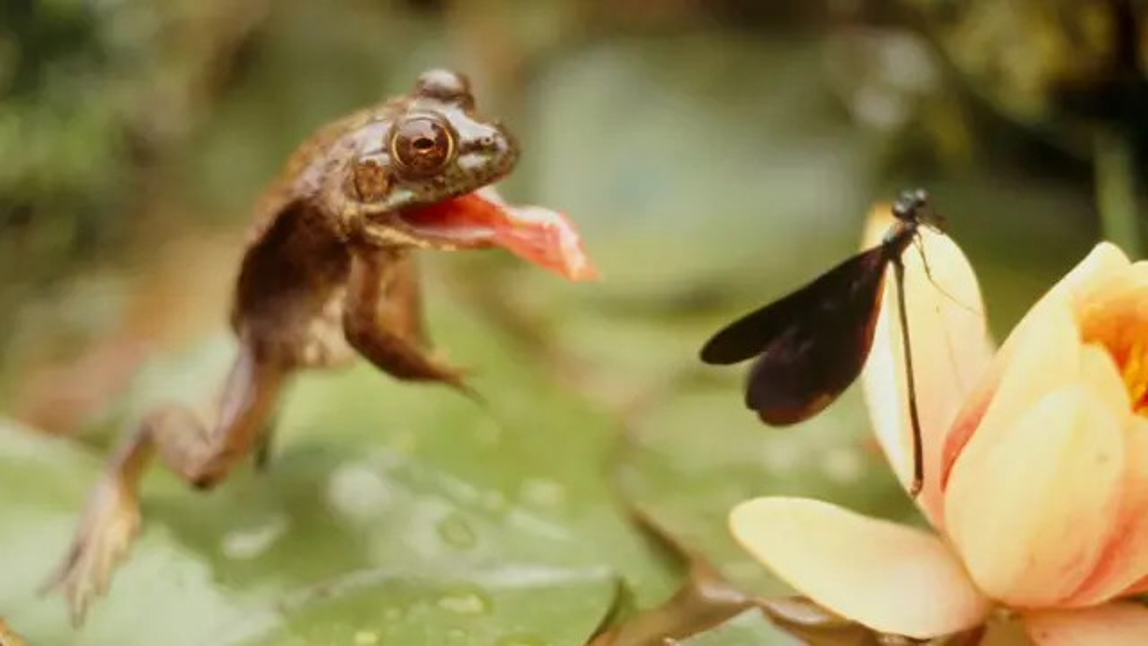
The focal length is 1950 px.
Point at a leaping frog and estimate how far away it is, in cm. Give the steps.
Location: (332, 291)
Edge pixels: (47, 587), (494, 124)
Size in the image = √((494 − 47)² + (587 − 124)²) = 644 px
Physical size ≈ 8.0 cm
Distance = focal length × physical size / size in the image = 1950 × 8.0 / 644 = 24.2 cm
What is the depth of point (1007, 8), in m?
0.31
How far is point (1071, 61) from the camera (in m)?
0.31
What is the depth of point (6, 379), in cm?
32.5
